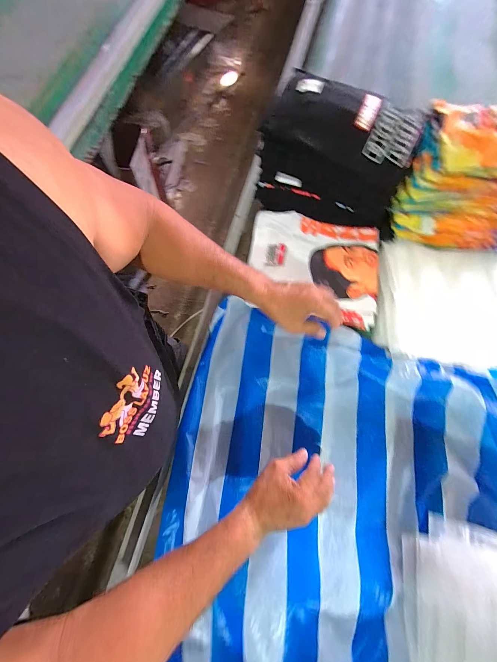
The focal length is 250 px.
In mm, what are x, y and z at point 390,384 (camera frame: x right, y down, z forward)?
(276, 104, 494)

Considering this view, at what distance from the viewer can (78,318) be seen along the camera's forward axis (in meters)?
0.180

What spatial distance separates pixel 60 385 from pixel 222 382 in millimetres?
337

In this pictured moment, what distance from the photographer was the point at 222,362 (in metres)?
0.506

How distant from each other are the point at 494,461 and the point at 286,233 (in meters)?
0.580

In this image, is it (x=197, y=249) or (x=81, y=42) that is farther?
(x=81, y=42)

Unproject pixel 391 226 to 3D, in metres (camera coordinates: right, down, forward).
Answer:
(0.333, -0.244, 0.590)

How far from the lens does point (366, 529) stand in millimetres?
445

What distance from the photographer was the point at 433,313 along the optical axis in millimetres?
593

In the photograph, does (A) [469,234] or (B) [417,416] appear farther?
(A) [469,234]

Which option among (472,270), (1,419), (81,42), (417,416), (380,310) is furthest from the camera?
(81,42)

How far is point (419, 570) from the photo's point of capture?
40.6 cm

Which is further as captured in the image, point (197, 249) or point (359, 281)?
point (359, 281)

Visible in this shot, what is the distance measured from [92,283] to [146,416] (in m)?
0.161

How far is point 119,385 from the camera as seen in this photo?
0.232m

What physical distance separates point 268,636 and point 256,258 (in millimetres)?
634

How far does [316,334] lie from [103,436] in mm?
339

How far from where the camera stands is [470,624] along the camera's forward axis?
34.3 cm

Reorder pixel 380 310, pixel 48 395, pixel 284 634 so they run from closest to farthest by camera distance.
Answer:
pixel 48 395 < pixel 284 634 < pixel 380 310

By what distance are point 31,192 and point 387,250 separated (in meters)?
0.615

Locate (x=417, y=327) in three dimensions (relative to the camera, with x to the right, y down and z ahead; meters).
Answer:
(0.391, -0.007, 0.586)

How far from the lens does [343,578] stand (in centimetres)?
41.1

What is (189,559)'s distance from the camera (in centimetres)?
30.8
